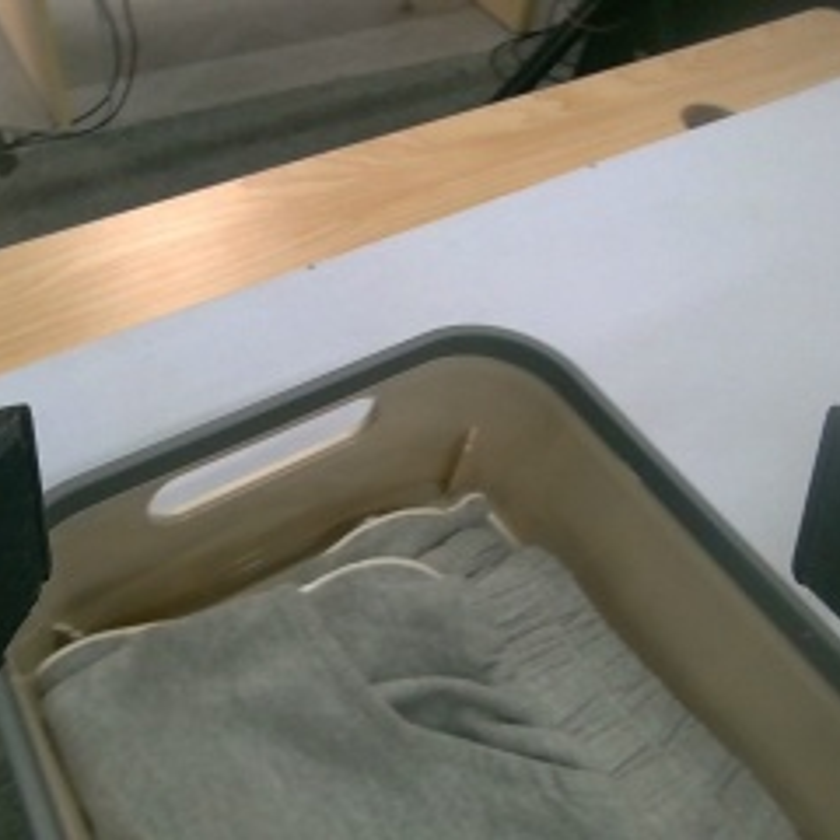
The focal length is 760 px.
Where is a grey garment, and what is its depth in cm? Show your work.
Location: (295, 715)
Endpoints: (47, 703), (526, 703)
Span in pixels = 526 - 47 = 479 px
Actual span ≈ 13.6 cm
Distance = focal length · actual span / span in pixels = 760 · 13.6 / 479 = 21.6 cm
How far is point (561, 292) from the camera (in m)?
0.402
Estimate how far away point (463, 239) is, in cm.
41.8
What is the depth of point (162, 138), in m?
1.586
